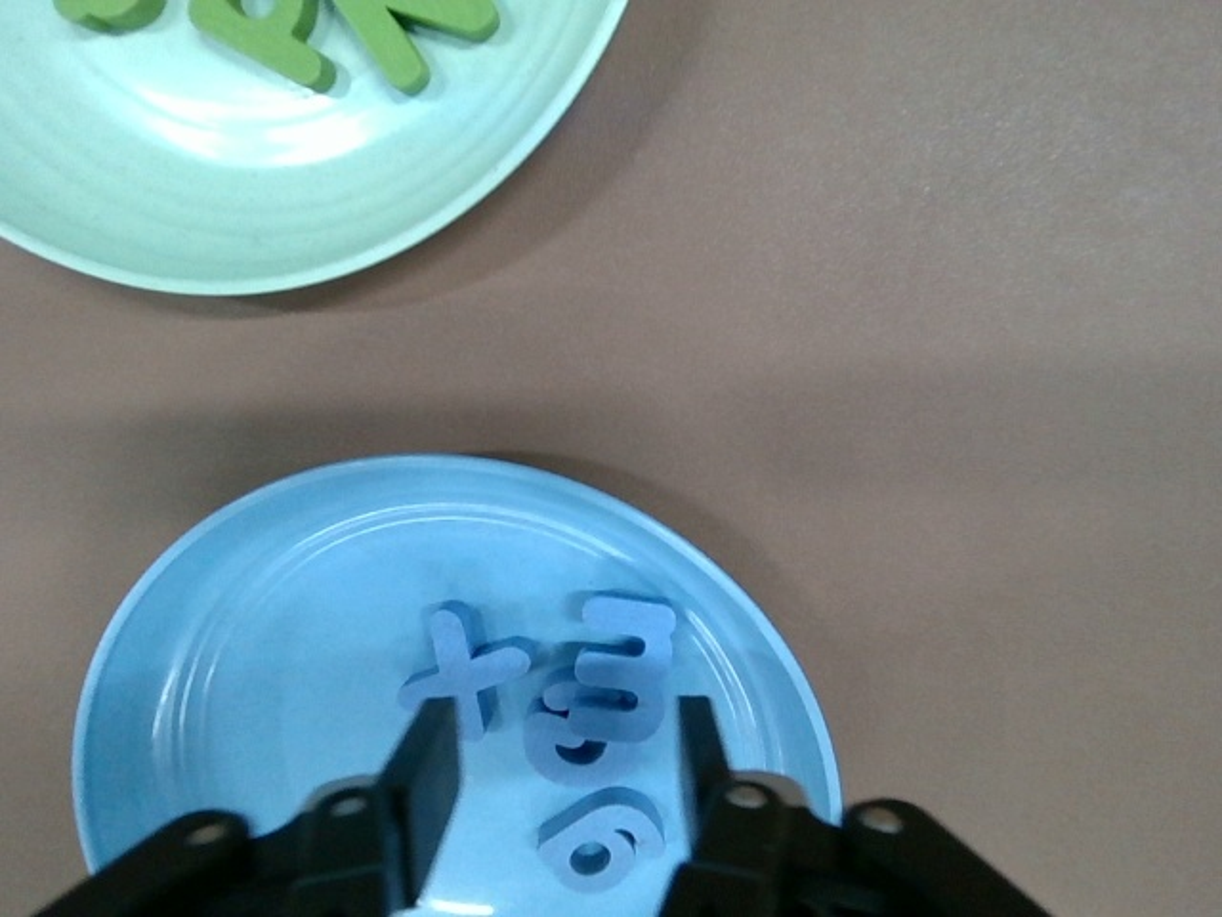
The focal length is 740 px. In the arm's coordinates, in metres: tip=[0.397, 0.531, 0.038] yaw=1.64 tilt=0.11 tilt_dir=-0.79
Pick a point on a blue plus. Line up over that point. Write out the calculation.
Blue plus: pixel (464, 677)
Where the gripper would land: (582, 667)
Gap right in the image ~ -0.031 m
Gap up in the image ~ -0.003 m
Image right, in the arm's axes = (cos(yaw), sin(yaw)) = (cos(1.64), sin(1.64)) = (-0.069, 0.998)
Image up, in the arm's axes = (-sin(yaw), cos(yaw)) = (-0.998, -0.069)
Move = gap right * image right + gap up * image up = -0.031 * (-0.069, 0.998) + (-0.003) * (-0.998, -0.069) = (0.005, -0.031) m
New position = tip + move = (0.397, 0.531) + (0.005, -0.031) = (0.402, 0.500) m
Length of the move = sqrt(0.005**2 + (-0.031)**2) = 0.031 m
Lined up before moving (within 0.02 m)? 0.031 >= 0.02, so no
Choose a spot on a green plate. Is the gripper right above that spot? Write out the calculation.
Green plate: pixel (172, 167)
Where the gripper would land: (582, 667)
Gap right in the image ~ -0.099 m
Gap up in the image ~ 0.129 m
Image right, in the arm's axes = (cos(yaw), sin(yaw)) = (cos(1.64), sin(1.64)) = (-0.069, 0.998)
Image up, in the arm's axes = (-sin(yaw), cos(yaw)) = (-0.998, -0.069)
Move = gap right * image right + gap up * image up = -0.099 * (-0.069, 0.998) + 0.129 * (-0.998, -0.069) = (-0.122, -0.108) m
New position = tip + move = (0.397, 0.531) + (-0.122, -0.108) = (0.275, 0.423) m
Length of the move = sqrt((-0.122)**2 + (-0.108)**2) = 0.163 m
Lined up (within 0.02 m)? 0.163 >= 0.02, so no
